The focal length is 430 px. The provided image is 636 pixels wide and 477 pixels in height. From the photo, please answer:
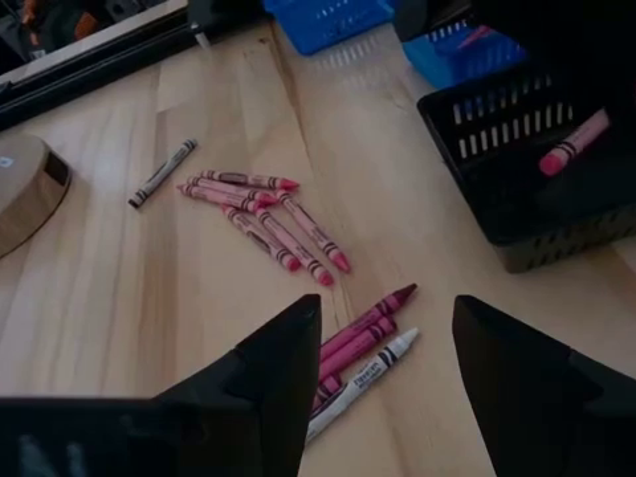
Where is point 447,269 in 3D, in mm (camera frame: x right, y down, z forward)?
(72, 17, 233)

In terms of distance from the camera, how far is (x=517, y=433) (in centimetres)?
7.2

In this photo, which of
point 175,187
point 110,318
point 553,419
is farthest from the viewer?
point 175,187

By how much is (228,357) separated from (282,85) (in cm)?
37.1

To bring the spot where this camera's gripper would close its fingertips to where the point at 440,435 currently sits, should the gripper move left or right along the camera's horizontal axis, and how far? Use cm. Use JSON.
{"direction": "right", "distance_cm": 3.6}

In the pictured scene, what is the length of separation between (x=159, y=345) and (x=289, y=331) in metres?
0.22

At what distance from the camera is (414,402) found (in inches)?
7.84

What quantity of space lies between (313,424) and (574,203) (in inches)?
7.16

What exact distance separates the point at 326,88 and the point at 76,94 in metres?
0.35

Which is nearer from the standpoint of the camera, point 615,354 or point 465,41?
point 615,354

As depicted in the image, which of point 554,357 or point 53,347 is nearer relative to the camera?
point 554,357

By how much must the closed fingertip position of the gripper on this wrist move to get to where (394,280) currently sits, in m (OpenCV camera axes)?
(0.025, 0.004, 0.133)

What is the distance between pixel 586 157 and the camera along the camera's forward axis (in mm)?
241

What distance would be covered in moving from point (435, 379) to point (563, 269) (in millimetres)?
87

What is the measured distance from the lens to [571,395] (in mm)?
57

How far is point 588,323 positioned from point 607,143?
119 millimetres

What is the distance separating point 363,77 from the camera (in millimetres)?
368

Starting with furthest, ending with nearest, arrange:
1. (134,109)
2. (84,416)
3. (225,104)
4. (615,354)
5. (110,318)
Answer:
(134,109), (225,104), (110,318), (615,354), (84,416)

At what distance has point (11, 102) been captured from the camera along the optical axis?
0.56m

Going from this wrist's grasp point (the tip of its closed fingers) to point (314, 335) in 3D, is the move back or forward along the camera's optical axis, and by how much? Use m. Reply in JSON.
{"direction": "back", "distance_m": 0.017}

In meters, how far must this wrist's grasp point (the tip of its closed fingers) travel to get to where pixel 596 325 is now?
0.14

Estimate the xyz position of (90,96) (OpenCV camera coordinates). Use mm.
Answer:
(-273, -172, 541)

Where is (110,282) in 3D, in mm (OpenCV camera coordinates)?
(-150, 32, 324)

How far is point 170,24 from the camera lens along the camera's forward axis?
1.804 ft

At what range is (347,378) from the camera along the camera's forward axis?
216 mm

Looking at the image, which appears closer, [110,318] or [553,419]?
[553,419]

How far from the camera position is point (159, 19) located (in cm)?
56.6
